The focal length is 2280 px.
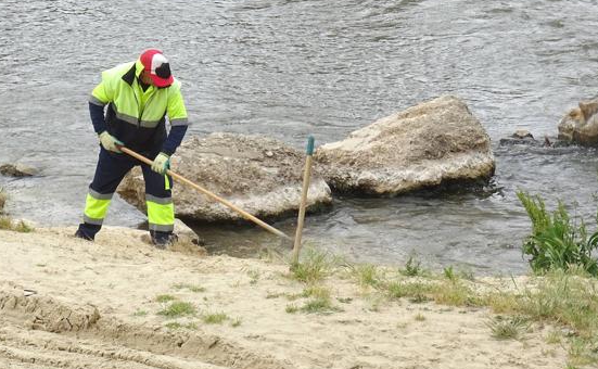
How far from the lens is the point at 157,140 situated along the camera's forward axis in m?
20.7

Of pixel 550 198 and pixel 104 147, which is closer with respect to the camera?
pixel 104 147

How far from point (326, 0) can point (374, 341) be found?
29504mm

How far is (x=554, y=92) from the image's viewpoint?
33.5 m

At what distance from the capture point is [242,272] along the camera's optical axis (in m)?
17.0

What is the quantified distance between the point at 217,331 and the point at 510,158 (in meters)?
14.4

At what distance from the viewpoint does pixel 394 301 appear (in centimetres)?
1573

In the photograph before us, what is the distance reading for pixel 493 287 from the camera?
1663cm

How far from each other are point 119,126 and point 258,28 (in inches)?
782

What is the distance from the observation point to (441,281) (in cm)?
1652

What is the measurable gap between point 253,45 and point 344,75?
3.24m

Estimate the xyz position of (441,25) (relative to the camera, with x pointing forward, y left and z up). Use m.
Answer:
(39.99, -2.49, 2.79)

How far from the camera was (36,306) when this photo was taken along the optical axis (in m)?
15.0

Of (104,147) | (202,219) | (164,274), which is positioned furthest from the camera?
(202,219)

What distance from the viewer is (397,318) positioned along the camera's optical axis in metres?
15.1

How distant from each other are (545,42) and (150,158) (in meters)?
17.8

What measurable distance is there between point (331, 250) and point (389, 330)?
8173 millimetres

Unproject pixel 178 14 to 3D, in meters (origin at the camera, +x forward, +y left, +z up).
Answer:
(41.91, 2.21, 3.12)

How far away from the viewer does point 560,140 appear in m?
29.4

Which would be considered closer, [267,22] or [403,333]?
[403,333]

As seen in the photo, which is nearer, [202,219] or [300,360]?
[300,360]

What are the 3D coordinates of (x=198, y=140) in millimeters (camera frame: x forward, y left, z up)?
(25968, 1150, 501)

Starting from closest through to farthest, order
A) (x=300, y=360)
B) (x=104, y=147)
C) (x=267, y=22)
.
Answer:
(x=300, y=360), (x=104, y=147), (x=267, y=22)
